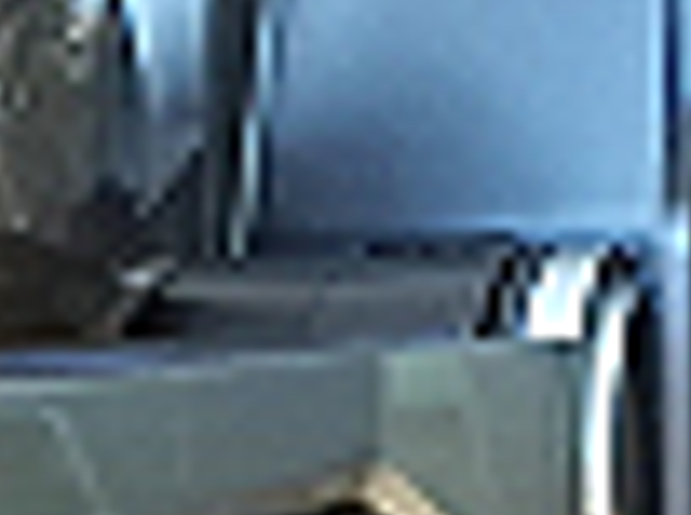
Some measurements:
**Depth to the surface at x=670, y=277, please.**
14.2 inches

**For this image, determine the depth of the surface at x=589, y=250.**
13.3 inches

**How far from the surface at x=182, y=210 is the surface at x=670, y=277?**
8.5 inches

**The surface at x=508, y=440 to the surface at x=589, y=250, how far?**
3.0 inches

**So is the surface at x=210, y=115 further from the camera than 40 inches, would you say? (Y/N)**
N

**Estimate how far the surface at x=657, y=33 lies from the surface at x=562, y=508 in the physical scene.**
7.9 inches

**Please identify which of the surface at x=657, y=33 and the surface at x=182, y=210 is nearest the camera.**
the surface at x=657, y=33

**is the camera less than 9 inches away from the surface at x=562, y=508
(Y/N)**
N

